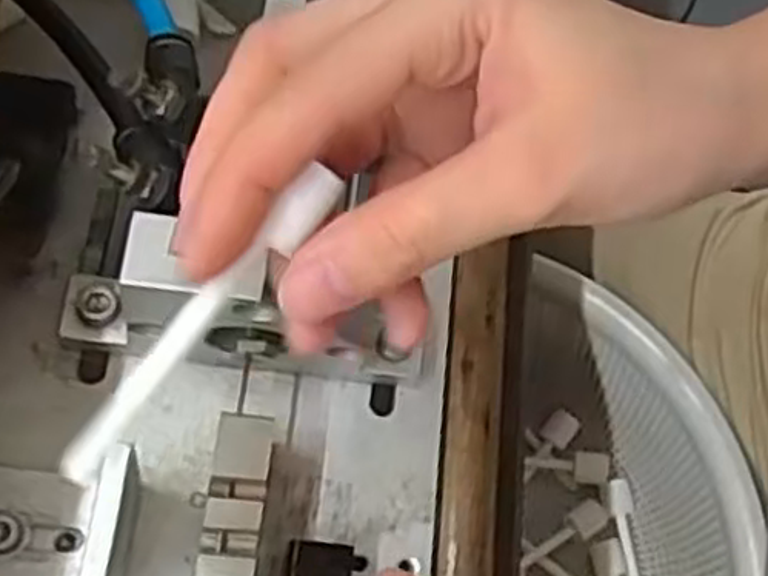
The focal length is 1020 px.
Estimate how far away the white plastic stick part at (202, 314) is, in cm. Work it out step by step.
Edges: (335, 174), (60, 474)
True size ~ 8.6 cm
Apparent size = sqrt((335 - 60)**2 + (474 - 174)**2) = 407 px
Depth = focal length * true size / apparent size = 1020 * 8.6 / 407 = 21.6 cm
